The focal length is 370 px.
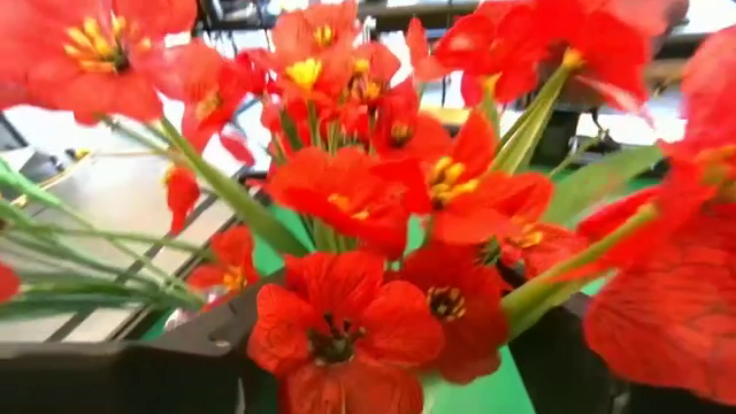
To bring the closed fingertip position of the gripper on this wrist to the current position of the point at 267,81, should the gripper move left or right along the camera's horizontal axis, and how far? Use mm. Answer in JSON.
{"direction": "left", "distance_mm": 42}

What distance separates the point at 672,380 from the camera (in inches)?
1.91

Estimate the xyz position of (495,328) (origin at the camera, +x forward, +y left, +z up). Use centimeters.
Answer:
(8.2, -2.7, -2.6)

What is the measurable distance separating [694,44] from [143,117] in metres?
0.944

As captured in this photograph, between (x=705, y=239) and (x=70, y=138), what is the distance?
401.3 cm

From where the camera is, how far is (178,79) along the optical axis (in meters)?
0.112

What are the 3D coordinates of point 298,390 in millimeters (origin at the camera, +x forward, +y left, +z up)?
(70, 14, -34)

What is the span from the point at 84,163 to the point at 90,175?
0.259m

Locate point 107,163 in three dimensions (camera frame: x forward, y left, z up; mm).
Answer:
(2748, 1966, 349)

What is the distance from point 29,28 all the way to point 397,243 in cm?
11.9

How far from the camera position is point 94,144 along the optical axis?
3021 millimetres

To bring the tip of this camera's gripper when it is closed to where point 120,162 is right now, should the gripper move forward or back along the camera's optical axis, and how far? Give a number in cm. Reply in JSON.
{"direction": "forward", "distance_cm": 262.8}

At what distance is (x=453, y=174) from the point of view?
0.287 feet

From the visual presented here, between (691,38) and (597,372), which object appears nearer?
(597,372)

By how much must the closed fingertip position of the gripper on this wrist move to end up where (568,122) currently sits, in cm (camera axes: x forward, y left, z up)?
(38.0, -25.1, 13.6)

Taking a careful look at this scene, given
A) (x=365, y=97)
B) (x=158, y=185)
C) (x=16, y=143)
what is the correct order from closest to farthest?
(x=365, y=97) → (x=158, y=185) → (x=16, y=143)

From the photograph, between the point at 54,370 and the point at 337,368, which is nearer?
the point at 54,370

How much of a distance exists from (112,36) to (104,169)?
3197 millimetres

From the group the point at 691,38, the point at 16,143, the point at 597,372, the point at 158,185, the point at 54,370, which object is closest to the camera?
the point at 54,370

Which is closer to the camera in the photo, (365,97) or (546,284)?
(546,284)

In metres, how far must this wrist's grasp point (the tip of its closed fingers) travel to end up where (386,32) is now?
0.892

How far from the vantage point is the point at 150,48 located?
0.363ft

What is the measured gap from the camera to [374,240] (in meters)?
0.080

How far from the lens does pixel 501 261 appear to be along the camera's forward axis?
94 mm

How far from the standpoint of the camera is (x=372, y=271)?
0.077 meters

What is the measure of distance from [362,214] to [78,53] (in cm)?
10.0

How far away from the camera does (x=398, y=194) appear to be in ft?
0.265
